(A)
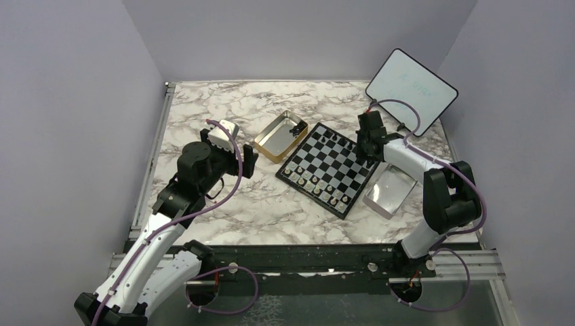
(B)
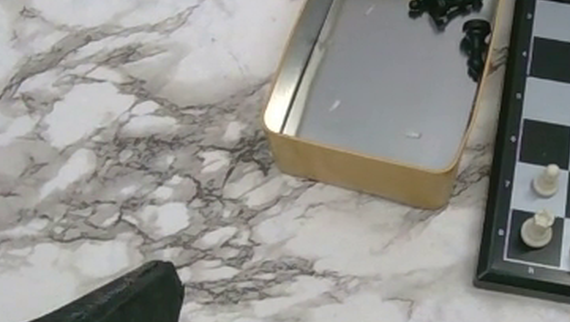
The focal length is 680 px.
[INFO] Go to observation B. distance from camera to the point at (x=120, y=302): 0.125 m
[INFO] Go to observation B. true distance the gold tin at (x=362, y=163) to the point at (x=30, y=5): 0.278 m
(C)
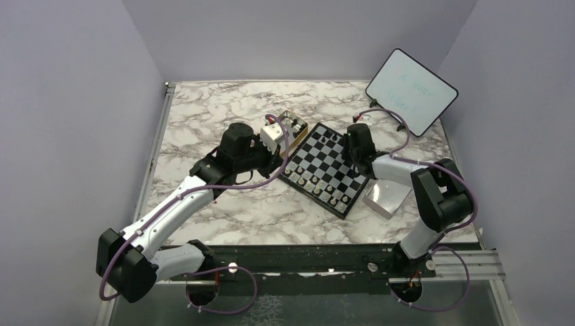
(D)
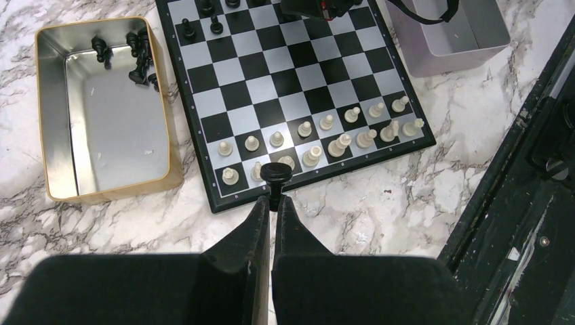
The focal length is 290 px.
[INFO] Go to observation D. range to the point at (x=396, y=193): 0.360 m
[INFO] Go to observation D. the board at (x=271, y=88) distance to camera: 0.355 m
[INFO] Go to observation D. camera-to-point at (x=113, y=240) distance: 0.318 m
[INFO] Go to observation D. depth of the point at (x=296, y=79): 0.360 m
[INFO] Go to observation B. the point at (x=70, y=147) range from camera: 0.466 m
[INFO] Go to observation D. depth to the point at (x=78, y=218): 0.320 m
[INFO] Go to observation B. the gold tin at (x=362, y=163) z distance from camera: 0.388 m
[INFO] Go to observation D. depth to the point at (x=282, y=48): 0.367 m
